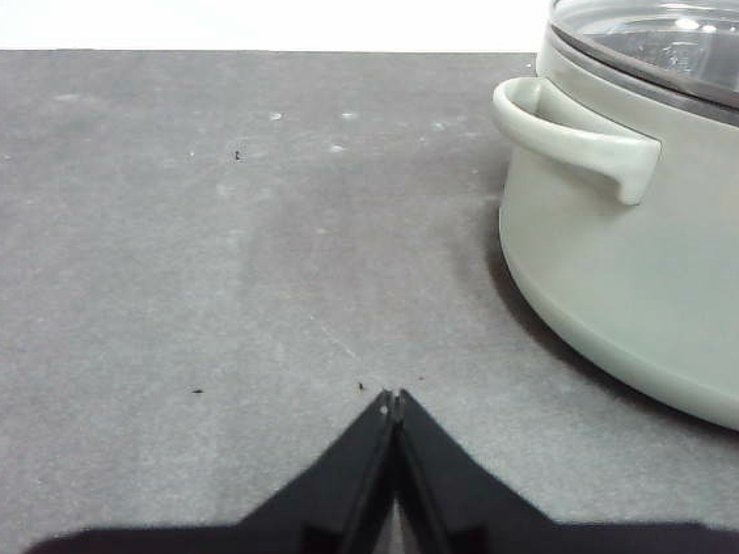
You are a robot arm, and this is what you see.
The pot @ (672, 237) or the surface at (287, 328), which one's closer? Return JSON. Answer: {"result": "pot @ (672, 237)"}
The surface at (709, 486): more than 420 mm from the lens or not? Return JSON. Answer: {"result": false}
Could you check if the surface at (231, 436) is closer to the camera than 400 mm? Return JSON. Answer: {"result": true}
Give me the direct distance from the surface at (709, 486) to the pot @ (672, 237). Measure in mm. Return JSON. Answer: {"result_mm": 103}
depth of the surface at (615, 333)
Measure in mm. Return JSON. Answer: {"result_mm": 243}
the camera and the surface at (512, 210) more than 100 mm apart? Return JSON. Answer: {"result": true}
Which sits in front relative to the camera, the surface at (537, 108) or the surface at (362, 13)? Return JSON. Answer: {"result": "surface at (537, 108)"}
Distance, the surface at (512, 210) to the surface at (537, 108), in mm? Return JSON. Answer: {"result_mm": 60}
